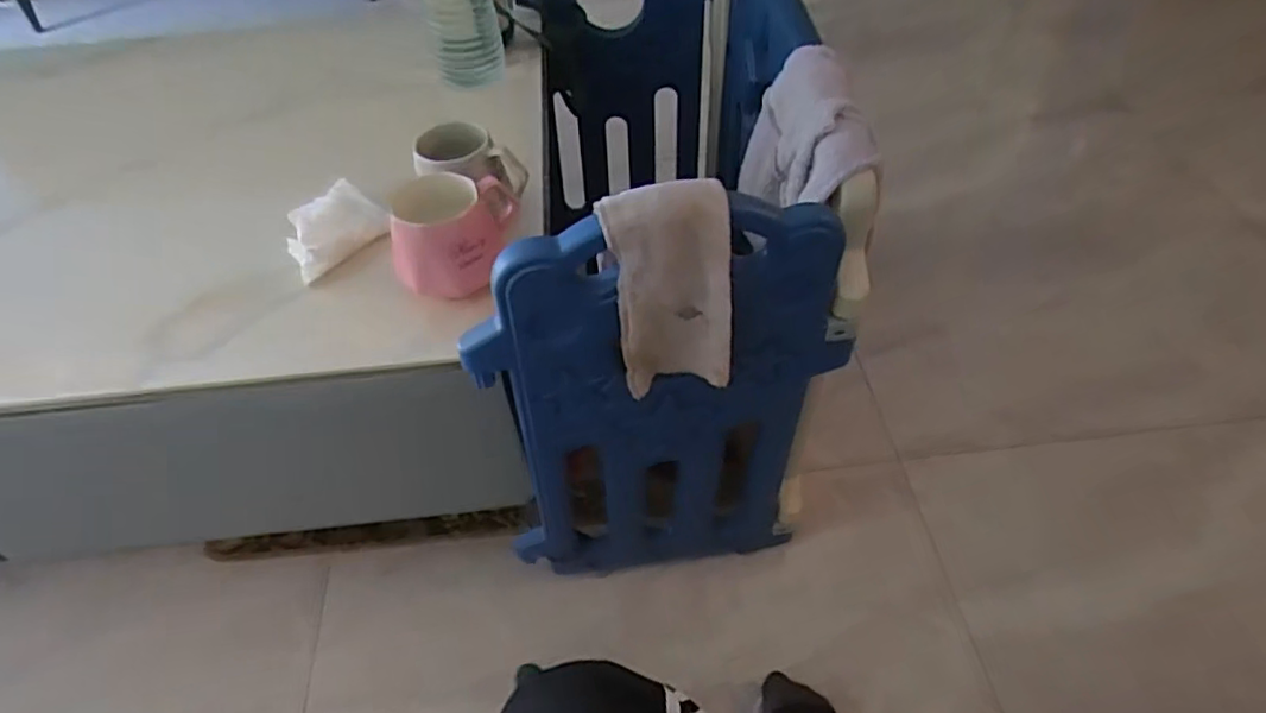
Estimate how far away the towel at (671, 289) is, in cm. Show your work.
Opposite edges: (683, 179), (716, 387)
Physical span ≈ 16.6 cm
Span in the image = sqrt((716 - 683)^2 + (387 - 179)^2) = 211 px
Focal length ≈ 740 px
Distance from the camera = focal length * physical span / span in the image = 740 * 16.6 / 211 = 58.2 cm
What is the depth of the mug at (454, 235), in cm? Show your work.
Opposite edges: (390, 214), (517, 214)
Physical span ≈ 11.5 cm
Span in the image = 517 - 390 = 127 px
Distance from the camera = focal length * physical span / span in the image = 740 * 11.5 / 127 = 67.0 cm
